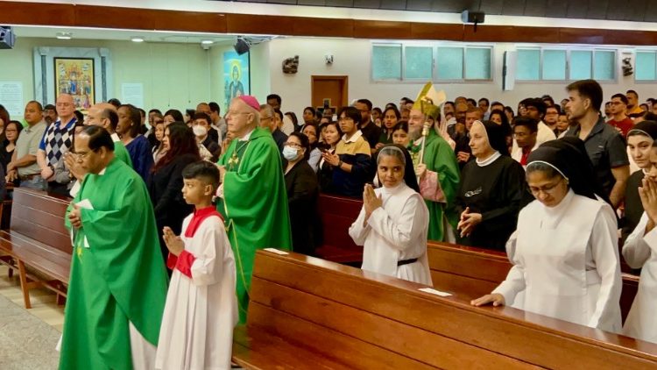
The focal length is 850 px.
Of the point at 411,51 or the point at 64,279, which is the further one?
the point at 411,51

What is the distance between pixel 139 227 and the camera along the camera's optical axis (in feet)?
16.6

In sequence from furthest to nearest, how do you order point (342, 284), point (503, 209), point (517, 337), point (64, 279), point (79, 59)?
point (79, 59)
point (64, 279)
point (503, 209)
point (342, 284)
point (517, 337)

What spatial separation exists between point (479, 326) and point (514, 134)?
3.37 m

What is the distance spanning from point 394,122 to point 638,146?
202 inches

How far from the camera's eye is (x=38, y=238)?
8664 millimetres

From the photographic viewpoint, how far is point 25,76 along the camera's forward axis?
15898 mm

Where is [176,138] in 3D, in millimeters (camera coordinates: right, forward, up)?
(-1267, 7055, 391)

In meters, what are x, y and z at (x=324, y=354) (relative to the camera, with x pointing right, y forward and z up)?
(-0.02, 4.57, -0.91)

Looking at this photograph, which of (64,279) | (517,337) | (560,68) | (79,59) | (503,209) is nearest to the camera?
(517,337)

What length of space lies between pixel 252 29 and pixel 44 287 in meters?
7.74

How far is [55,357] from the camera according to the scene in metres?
6.29

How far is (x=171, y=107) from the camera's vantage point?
16.6 m

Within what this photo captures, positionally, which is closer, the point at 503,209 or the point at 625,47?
the point at 503,209

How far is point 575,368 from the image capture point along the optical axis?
3.14 meters

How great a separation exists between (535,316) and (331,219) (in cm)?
472

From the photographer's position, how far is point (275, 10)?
15.7m

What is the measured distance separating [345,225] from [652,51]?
1648 cm

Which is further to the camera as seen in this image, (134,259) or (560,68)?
(560,68)

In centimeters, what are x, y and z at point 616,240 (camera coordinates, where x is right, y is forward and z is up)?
(124, 365, -24)

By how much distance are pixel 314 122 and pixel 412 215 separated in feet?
20.7

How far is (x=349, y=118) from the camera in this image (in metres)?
8.19

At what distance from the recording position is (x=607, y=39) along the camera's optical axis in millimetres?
20141
